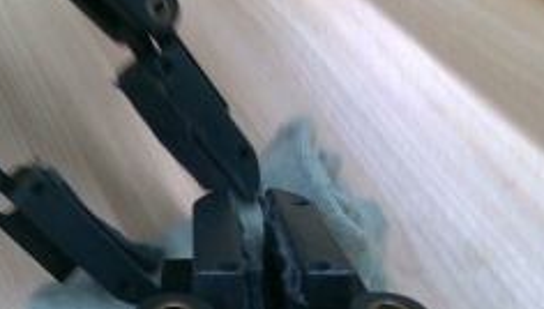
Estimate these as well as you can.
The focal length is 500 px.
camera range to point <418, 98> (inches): 6.8
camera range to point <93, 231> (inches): 3.9
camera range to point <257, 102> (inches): 7.0
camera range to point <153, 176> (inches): 6.5
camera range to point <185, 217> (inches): 6.2
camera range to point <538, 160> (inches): 6.3
